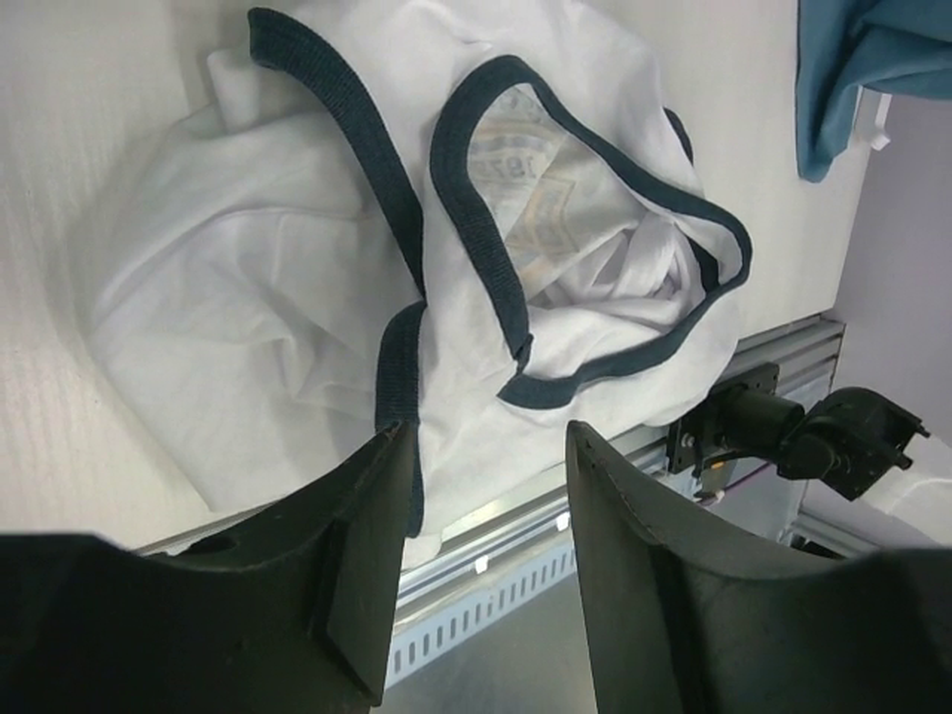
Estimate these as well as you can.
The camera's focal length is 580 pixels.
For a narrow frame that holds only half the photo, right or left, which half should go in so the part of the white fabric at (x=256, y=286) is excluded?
Right.
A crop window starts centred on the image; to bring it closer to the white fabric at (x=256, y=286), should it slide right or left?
Left.
